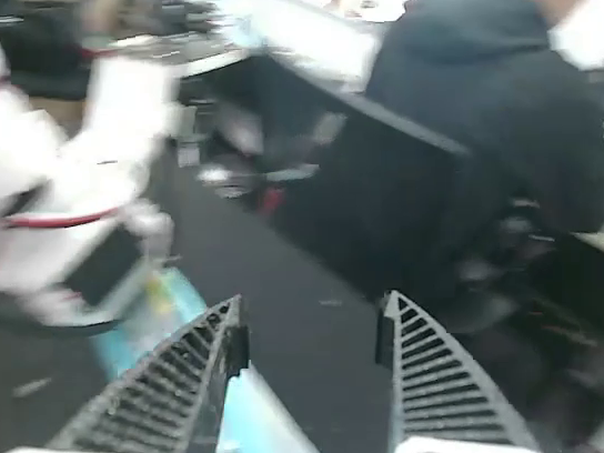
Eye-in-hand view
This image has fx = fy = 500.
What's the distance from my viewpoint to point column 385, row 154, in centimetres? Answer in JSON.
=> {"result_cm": 71.1}
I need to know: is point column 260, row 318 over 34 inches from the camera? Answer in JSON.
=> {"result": false}
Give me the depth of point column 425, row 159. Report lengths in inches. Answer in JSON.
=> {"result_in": 26.7}
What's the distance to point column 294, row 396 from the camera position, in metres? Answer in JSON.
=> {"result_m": 0.397}
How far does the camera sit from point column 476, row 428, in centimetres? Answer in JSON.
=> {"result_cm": 8.7}
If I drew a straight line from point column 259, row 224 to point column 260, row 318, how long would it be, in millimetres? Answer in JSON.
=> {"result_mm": 177}
